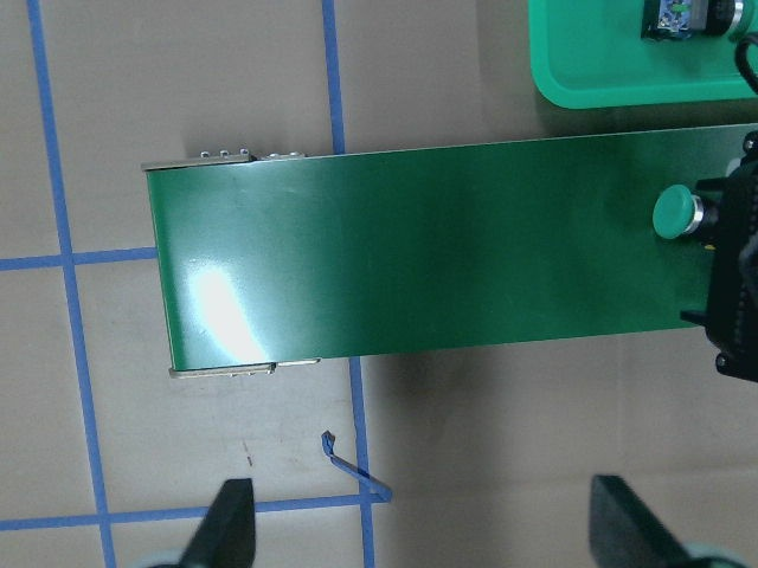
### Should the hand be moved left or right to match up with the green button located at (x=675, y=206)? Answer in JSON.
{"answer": "right"}

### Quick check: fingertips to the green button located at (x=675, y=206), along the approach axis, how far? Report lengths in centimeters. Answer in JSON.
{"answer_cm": 23.3}

